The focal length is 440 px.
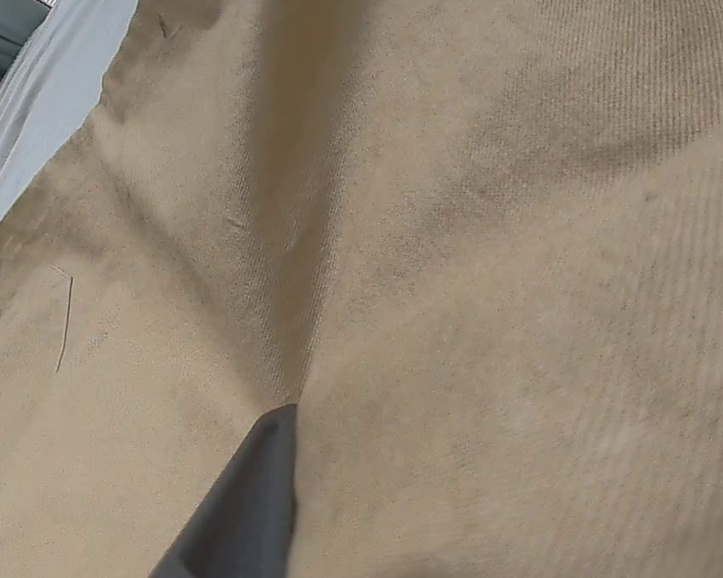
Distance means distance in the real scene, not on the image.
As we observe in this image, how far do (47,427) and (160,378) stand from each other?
0.291 ft

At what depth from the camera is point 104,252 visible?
0.588ft

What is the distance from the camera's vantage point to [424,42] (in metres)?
0.124

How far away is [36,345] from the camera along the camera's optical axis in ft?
0.588

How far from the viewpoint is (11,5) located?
0.801 metres

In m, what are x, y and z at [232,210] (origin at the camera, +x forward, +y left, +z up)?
(0.107, 0.033, 0.019)

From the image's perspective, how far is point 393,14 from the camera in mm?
107

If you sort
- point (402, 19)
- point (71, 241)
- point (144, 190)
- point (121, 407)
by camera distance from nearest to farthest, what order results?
point (402, 19), point (144, 190), point (121, 407), point (71, 241)

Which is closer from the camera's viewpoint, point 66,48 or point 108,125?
point 108,125

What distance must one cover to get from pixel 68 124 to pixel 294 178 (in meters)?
0.306

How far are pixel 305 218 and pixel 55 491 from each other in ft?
0.572

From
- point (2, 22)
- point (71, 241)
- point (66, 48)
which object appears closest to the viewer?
point (71, 241)

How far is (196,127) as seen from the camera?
0.124 m

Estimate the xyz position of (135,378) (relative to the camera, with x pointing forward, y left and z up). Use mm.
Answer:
(171, 92, -41)

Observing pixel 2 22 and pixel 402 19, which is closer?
pixel 402 19

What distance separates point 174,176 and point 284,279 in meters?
0.051

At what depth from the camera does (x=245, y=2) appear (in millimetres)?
107

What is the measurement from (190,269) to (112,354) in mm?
84

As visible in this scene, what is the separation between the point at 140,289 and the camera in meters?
0.194

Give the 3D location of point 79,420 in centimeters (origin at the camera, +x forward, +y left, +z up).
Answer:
(17.9, 12.5, -6.6)

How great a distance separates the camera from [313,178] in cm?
10.9

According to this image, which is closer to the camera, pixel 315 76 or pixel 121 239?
pixel 315 76

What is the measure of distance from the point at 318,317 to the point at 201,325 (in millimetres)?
53
